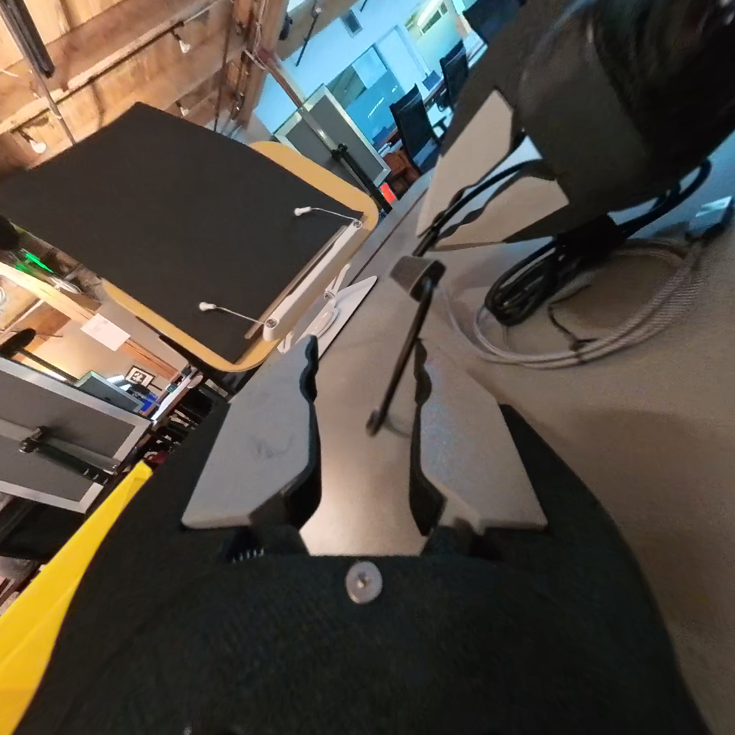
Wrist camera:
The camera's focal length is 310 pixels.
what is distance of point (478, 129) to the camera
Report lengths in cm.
15.7 cm
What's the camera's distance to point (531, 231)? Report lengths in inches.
6.9 in
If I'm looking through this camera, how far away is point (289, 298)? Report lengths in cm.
38.1 cm
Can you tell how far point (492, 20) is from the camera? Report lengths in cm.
159.7 cm
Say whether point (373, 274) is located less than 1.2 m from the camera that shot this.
Yep
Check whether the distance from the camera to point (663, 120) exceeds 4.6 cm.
Yep
